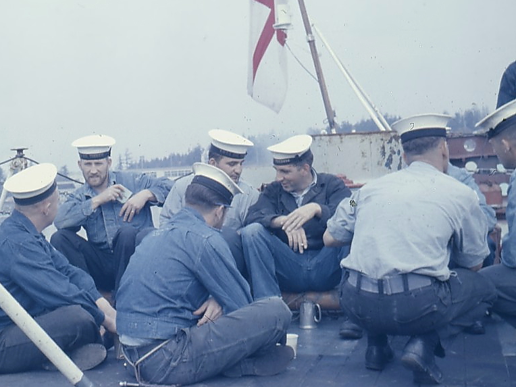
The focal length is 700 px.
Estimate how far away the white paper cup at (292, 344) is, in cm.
331.6
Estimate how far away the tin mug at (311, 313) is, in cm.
398.2
